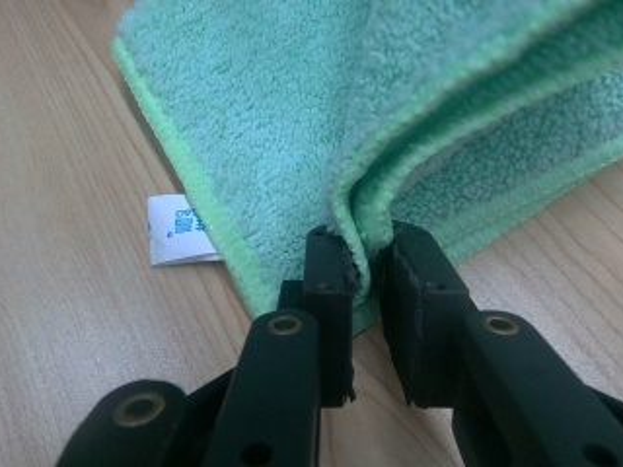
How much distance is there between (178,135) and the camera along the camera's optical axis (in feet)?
0.400

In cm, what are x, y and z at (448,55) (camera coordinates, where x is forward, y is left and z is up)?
(6.7, -2.2, 2.9)

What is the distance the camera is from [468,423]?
0.067 m

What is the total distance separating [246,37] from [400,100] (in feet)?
0.237

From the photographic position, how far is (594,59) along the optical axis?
62mm

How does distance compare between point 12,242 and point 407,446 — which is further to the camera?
point 12,242

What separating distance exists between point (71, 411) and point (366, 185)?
0.319 ft

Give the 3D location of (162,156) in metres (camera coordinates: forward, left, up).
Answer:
(0.138, 0.048, 0.025)

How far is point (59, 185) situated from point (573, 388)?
0.150 metres

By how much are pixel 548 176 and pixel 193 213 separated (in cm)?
8.6

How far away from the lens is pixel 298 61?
11.6 centimetres

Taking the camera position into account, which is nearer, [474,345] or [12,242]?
[474,345]

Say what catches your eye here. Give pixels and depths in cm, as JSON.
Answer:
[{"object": "cloth", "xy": [306, 107], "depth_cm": 11.0}, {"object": "white care label", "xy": [178, 228], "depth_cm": 12.4}]

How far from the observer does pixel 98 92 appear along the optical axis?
0.506 ft

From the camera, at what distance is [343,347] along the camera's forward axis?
75 millimetres

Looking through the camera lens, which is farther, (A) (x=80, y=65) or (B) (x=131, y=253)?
(A) (x=80, y=65)

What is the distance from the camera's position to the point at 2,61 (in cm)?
16.6

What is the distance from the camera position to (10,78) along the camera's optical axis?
0.162m
